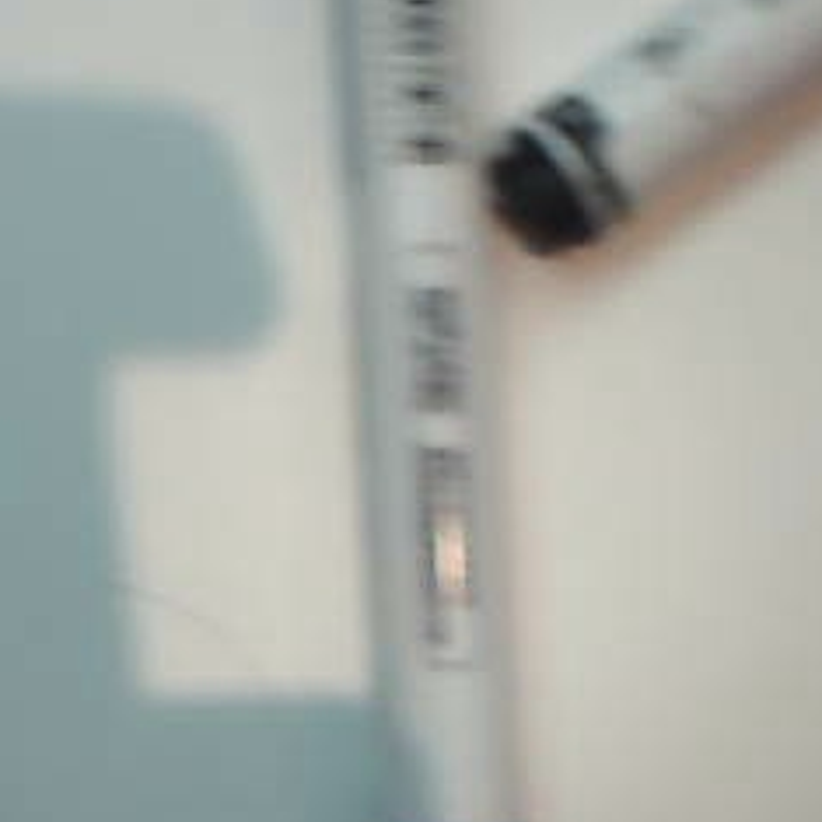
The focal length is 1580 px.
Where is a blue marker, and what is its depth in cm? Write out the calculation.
Pixel: (424, 362)
Opposite edges: (353, 312), (483, 303)
Span in the image = sqrt((483 - 353)^2 + (312 - 303)^2) = 130 px
Physical span: about 1.5 cm
Depth = focal length * physical span / span in the image = 1580 * 1.5 / 130 = 18.2 cm
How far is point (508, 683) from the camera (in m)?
0.183
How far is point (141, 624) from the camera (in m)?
0.183
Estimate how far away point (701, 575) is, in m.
0.191
